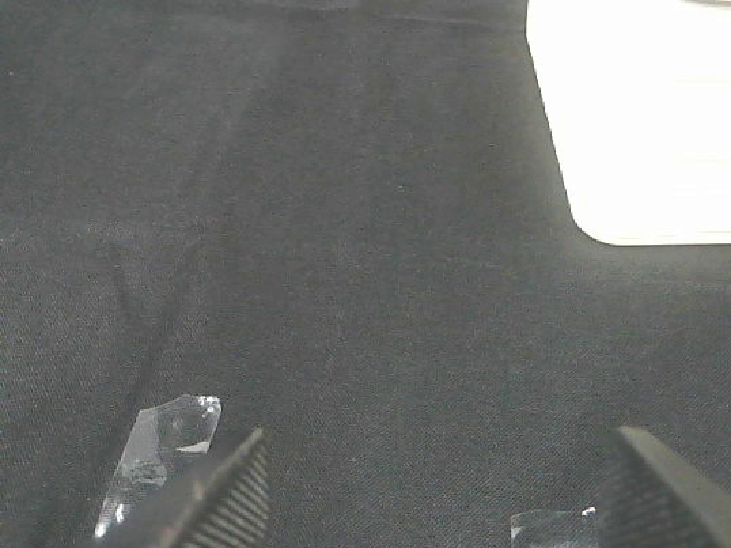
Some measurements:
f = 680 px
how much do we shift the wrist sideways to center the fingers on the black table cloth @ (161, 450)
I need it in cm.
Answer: 14.4 centimeters left or so.
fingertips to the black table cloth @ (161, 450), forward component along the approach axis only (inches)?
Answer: 8.6 inches in the pointing direction.
